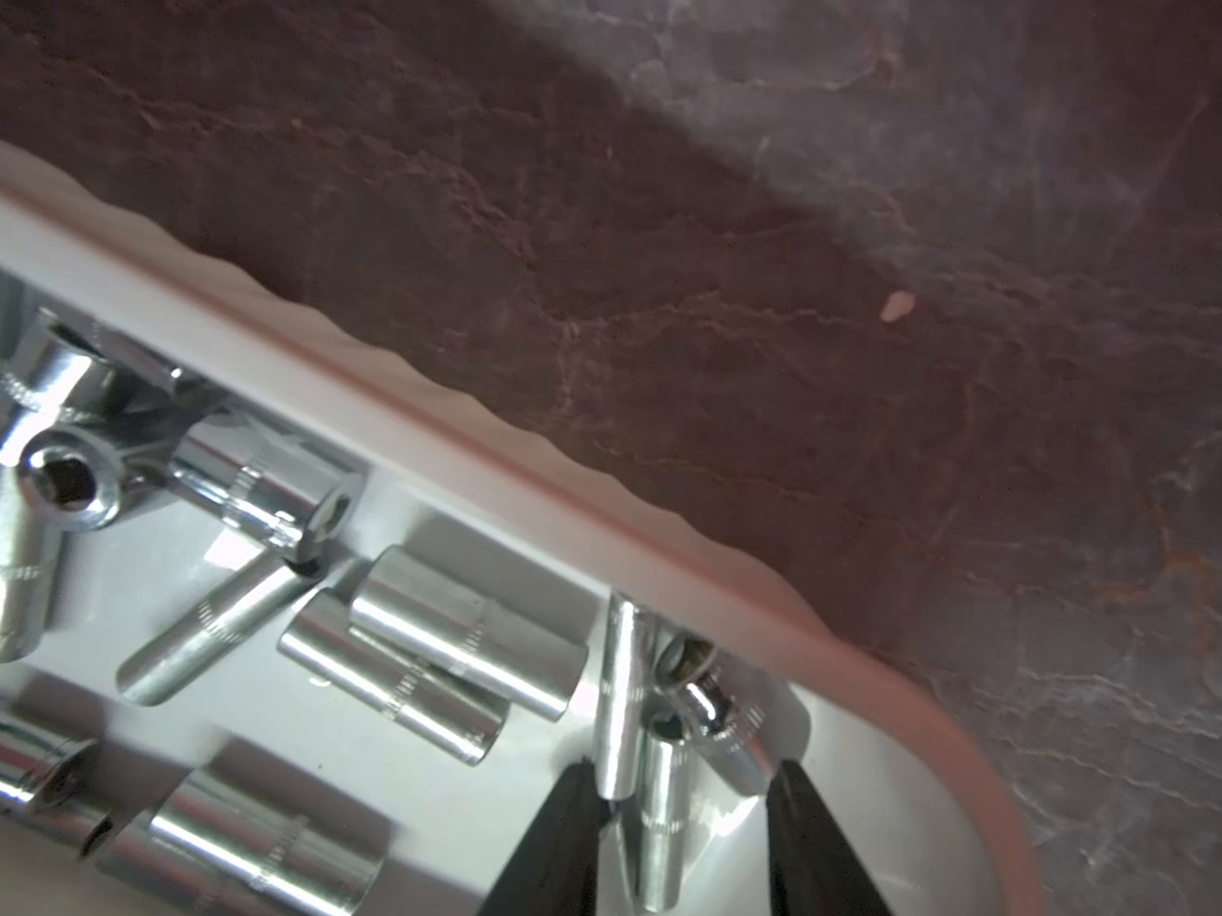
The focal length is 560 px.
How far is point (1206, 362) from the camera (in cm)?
12.5
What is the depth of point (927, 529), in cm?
12.9
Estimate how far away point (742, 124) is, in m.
0.11
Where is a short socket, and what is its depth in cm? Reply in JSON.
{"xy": [446, 710], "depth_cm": 12.4}
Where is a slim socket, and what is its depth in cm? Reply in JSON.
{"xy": [413, 607], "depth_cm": 11.8}
